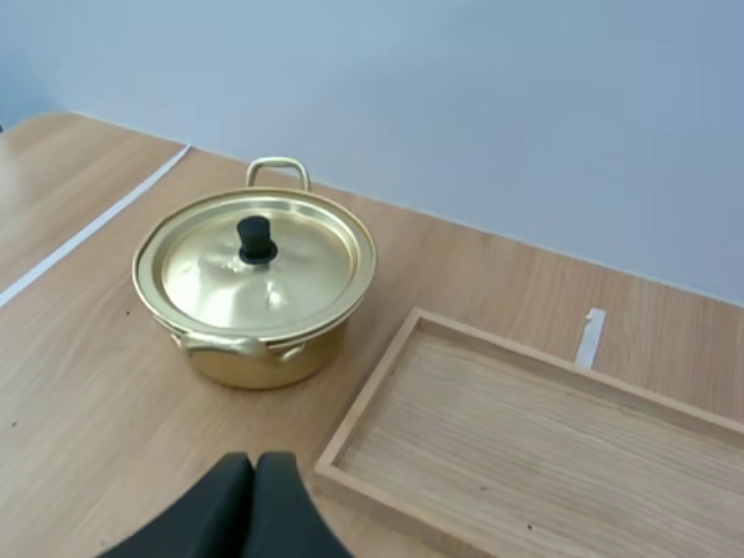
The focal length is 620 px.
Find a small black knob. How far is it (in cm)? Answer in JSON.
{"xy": [260, 249], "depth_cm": 38.5}
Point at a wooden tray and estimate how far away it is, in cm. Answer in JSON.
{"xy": [631, 506], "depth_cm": 34.3}
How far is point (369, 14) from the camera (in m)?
0.496
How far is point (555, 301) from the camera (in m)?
0.454
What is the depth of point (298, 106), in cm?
59.5
